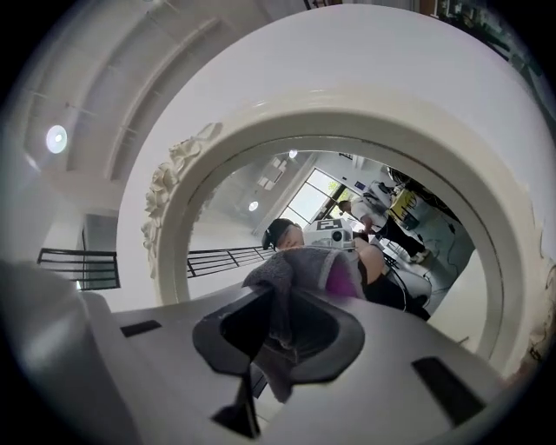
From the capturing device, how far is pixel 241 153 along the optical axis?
0.533 feet

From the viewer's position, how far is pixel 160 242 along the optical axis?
0.186 meters

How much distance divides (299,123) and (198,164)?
0.463 feet

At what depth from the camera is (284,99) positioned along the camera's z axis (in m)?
0.100

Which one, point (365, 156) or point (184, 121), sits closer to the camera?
point (365, 156)

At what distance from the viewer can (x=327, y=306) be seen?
0.070m

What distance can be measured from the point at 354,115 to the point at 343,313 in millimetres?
136

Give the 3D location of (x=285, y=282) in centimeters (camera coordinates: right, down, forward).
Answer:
(0.4, 4.8, 9.7)

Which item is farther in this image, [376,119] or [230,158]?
[230,158]

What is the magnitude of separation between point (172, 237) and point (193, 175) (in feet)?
0.408

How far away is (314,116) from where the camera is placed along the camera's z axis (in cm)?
9.3

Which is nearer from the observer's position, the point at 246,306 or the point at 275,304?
the point at 246,306

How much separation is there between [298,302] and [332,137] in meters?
0.150

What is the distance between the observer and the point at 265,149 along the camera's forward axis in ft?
0.516

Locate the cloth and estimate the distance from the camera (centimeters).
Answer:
(295, 278), 10.0 centimeters

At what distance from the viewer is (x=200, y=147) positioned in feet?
0.485

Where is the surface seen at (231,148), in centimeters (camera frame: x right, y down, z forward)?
(-6.2, -9.2, 14.9)

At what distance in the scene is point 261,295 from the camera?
84 mm
